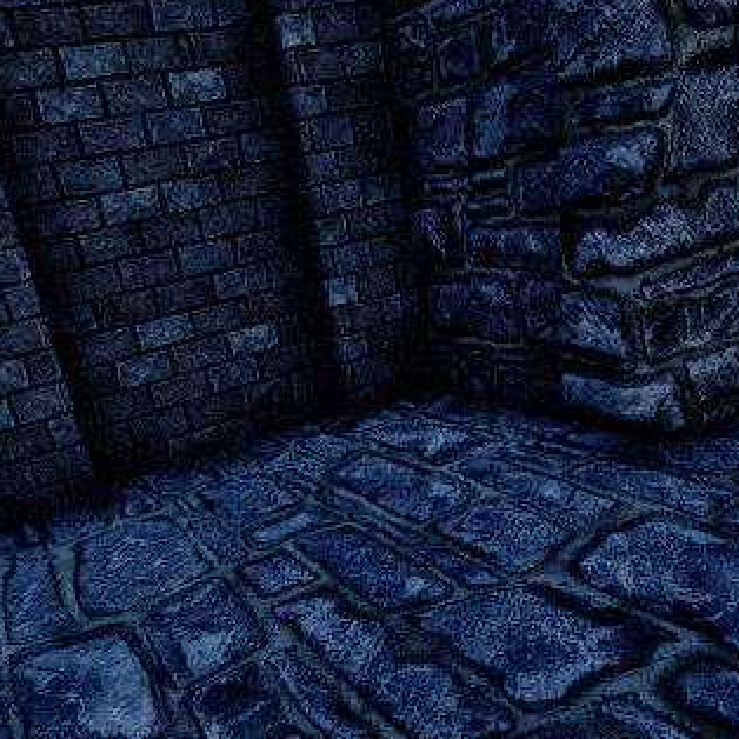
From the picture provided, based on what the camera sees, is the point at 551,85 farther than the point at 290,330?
No

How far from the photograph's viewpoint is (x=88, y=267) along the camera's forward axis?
447cm

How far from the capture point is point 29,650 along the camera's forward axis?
9.06 ft

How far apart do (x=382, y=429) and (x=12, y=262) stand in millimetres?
2341

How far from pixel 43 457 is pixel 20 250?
3.76 feet

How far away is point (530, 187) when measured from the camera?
4.23 metres

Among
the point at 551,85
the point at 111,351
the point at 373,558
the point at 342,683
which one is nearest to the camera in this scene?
the point at 342,683

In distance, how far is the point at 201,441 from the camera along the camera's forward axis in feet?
16.1

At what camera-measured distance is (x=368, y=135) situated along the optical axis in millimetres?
5070

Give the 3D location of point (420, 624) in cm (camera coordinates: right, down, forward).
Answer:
(17, 90, 254)

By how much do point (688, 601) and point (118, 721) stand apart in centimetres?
190

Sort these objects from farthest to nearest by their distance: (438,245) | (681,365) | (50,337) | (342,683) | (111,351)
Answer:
(438,245), (111,351), (50,337), (681,365), (342,683)

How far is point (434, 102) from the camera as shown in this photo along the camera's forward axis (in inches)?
188

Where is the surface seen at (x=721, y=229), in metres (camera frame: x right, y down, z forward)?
(1.57, -0.59, 3.68)

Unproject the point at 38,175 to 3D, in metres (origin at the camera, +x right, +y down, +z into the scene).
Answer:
(-1.85, -1.04, 4.30)

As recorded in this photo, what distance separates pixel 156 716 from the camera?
7.32 ft

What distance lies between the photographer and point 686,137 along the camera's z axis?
11.4ft

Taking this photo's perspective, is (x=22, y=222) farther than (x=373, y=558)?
Yes

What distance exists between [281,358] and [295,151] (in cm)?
128

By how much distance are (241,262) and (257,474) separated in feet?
4.60

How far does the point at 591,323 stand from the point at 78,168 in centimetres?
292

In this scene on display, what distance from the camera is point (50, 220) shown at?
171 inches

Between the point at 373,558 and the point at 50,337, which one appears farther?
the point at 50,337
